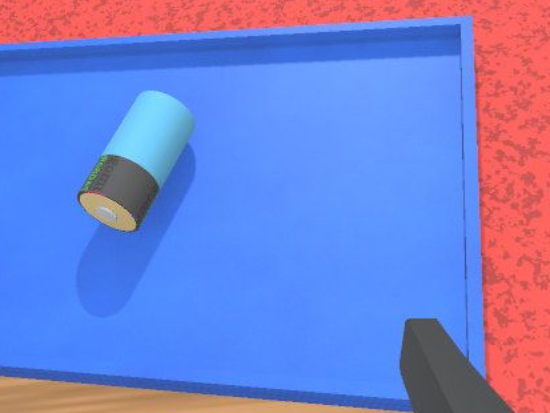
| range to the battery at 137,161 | 261 millimetres. |
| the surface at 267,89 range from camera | 303 millimetres. |
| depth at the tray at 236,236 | 264 millimetres. |
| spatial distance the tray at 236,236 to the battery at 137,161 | 45 millimetres. |
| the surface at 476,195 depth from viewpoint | 249 millimetres. |
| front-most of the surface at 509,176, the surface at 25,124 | The surface at 509,176. |
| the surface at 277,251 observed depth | 258 millimetres. |
